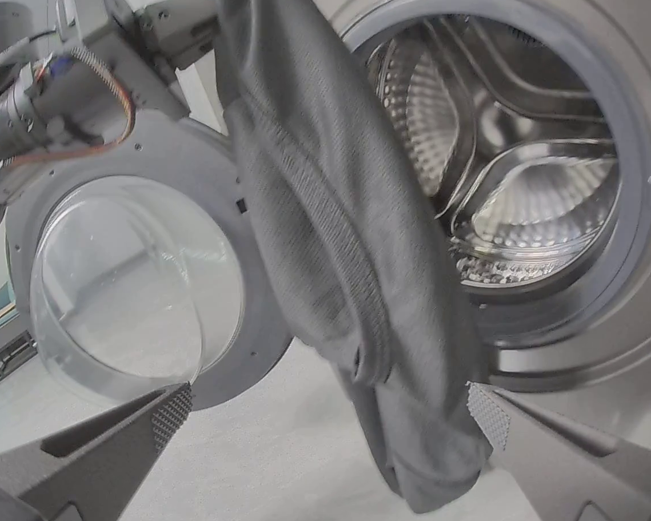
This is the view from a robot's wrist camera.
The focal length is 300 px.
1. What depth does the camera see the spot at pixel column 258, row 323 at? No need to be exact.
About 41cm from the camera.
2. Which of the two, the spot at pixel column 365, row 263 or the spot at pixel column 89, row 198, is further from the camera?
The spot at pixel column 89, row 198, I'd say.
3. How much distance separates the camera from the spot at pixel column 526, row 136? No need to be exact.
Approximately 39cm.
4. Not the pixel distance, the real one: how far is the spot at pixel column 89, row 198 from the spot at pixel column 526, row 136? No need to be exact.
~64cm
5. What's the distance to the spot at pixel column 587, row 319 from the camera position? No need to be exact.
Its depth is about 20cm.
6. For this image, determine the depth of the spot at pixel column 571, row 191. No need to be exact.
About 39cm.
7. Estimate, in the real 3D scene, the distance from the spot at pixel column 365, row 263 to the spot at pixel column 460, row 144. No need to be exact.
approx 46cm
